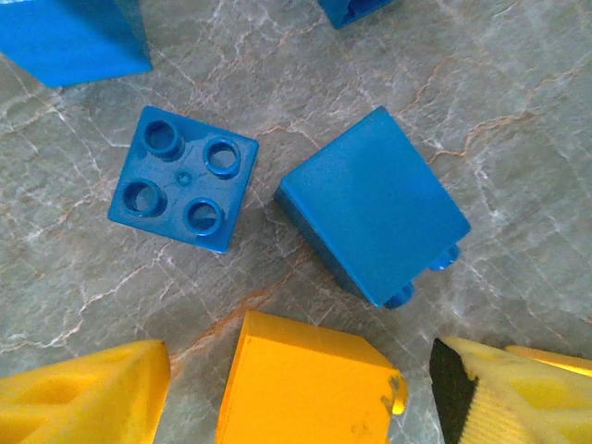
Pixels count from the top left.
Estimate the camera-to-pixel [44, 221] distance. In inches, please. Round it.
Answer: 4 inches
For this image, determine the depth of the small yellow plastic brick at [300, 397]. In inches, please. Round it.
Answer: 3 inches
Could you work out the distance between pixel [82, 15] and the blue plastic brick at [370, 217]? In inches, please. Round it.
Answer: 3 inches
